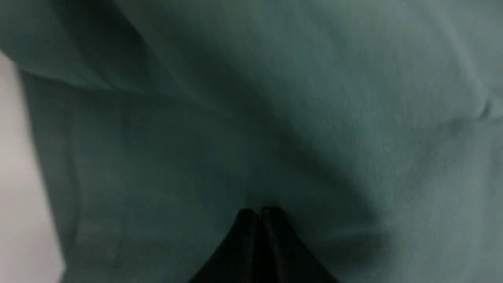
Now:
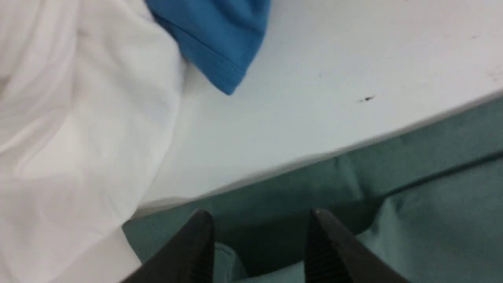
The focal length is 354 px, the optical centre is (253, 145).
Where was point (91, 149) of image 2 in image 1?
out of view
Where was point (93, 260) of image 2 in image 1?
out of view
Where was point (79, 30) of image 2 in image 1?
out of view
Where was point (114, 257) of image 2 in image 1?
out of view
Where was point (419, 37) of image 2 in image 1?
out of view
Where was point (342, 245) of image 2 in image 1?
on the gripper
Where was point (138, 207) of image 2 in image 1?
out of view
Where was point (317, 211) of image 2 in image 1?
on the gripper
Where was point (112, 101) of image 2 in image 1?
out of view
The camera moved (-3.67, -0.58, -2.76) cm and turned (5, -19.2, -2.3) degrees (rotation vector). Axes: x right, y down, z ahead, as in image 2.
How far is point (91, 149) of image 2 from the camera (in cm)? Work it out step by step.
Match in image 1: out of view, so can't triangulate
Depth by eye ≈ 19.4 cm
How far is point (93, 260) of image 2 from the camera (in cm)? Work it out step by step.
Match in image 1: out of view, so can't triangulate
Depth by eye ≈ 24.3 cm
